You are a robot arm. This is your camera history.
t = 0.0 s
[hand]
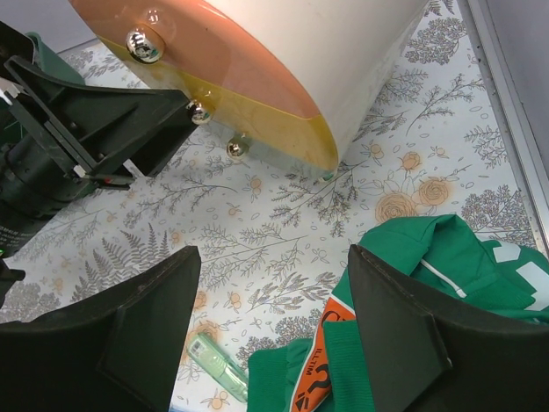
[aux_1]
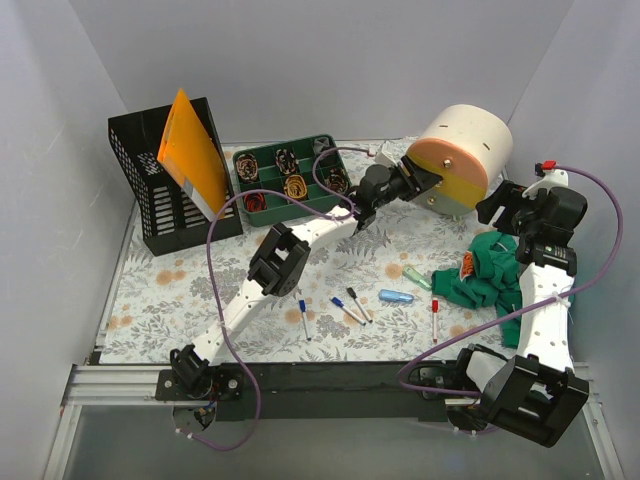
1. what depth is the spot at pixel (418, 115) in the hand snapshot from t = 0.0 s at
The scene depth at the spot at pixel (418, 115) in the hand snapshot from t = 0.0 s is 36.4 cm.
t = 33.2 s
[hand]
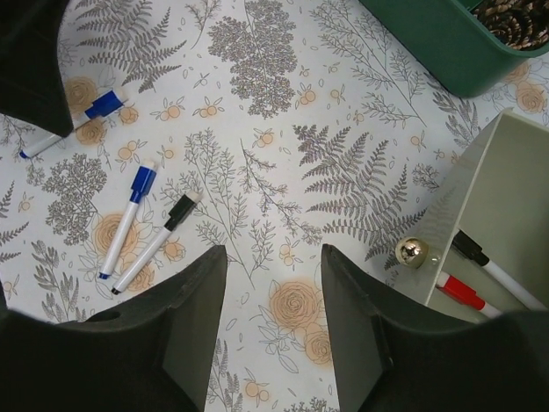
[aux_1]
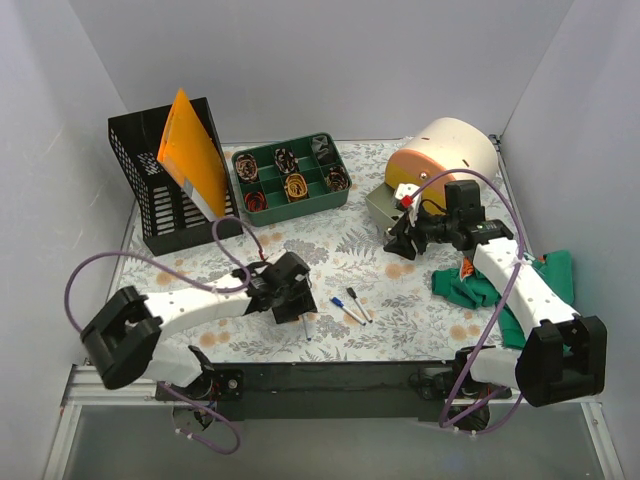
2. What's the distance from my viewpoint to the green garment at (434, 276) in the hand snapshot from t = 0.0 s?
Relative to the camera, the green garment at (434, 276) in the hand snapshot from t = 0.0 s sits at a depth of 27.0 cm.
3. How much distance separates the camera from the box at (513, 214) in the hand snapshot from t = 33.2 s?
From where the picture was taken, the box at (513, 214) in the hand snapshot from t = 33.2 s is about 27.2 cm away.
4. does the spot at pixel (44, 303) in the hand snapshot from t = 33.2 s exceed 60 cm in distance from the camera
No.
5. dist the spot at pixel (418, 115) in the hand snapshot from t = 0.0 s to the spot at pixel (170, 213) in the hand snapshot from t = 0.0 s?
The direct distance between the spot at pixel (418, 115) in the hand snapshot from t = 0.0 s and the spot at pixel (170, 213) in the hand snapshot from t = 0.0 s works out to 30.6 cm.
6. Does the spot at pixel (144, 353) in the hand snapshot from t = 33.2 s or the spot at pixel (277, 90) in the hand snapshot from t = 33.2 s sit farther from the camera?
Seen from the camera, of the spot at pixel (144, 353) in the hand snapshot from t = 33.2 s and the spot at pixel (277, 90) in the hand snapshot from t = 33.2 s the further one is the spot at pixel (277, 90) in the hand snapshot from t = 33.2 s.
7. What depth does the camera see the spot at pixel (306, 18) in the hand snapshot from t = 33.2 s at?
Measured from the camera, the spot at pixel (306, 18) in the hand snapshot from t = 33.2 s is 35.1 cm away.
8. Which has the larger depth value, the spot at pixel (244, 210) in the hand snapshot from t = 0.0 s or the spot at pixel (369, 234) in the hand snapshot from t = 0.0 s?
Between the spot at pixel (244, 210) in the hand snapshot from t = 0.0 s and the spot at pixel (369, 234) in the hand snapshot from t = 0.0 s, the one lying at greater depth is the spot at pixel (244, 210) in the hand snapshot from t = 0.0 s.
